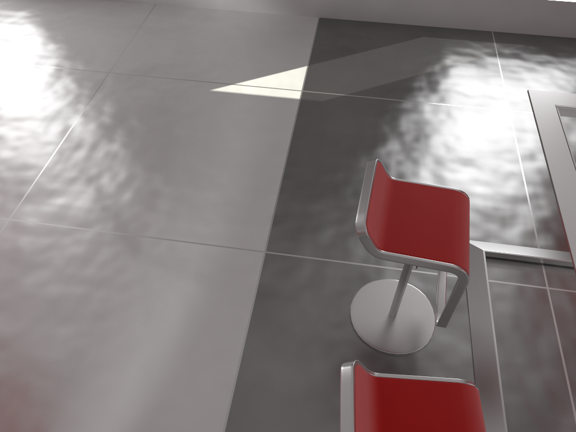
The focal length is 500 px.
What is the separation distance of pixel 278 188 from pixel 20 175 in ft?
5.28

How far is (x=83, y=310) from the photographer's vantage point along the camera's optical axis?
2.49 metres

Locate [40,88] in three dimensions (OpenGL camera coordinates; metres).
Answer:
(-1.84, 0.95, -3.71)

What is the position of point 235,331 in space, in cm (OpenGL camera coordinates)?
(-26, -56, -242)

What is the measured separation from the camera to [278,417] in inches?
84.8

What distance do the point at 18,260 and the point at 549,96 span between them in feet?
8.84

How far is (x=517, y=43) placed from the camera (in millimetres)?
4138

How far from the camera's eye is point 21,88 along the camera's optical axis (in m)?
3.71

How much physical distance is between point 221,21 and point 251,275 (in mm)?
2680

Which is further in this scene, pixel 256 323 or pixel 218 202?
pixel 218 202

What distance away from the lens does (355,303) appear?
251 centimetres

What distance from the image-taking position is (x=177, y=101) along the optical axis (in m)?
3.61

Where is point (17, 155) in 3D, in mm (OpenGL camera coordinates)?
(-1750, 392, -3230)

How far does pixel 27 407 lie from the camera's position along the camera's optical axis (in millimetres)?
2178

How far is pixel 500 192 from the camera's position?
3.03 meters

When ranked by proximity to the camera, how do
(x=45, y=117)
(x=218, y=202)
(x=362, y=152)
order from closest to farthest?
(x=218, y=202), (x=362, y=152), (x=45, y=117)

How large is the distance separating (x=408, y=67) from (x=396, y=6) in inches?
27.2

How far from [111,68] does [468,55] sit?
2832mm

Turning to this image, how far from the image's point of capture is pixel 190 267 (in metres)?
2.66

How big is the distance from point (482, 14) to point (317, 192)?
2404mm

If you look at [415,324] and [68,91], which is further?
[68,91]

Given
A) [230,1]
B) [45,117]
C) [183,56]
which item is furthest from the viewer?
[230,1]

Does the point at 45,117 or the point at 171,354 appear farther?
the point at 45,117
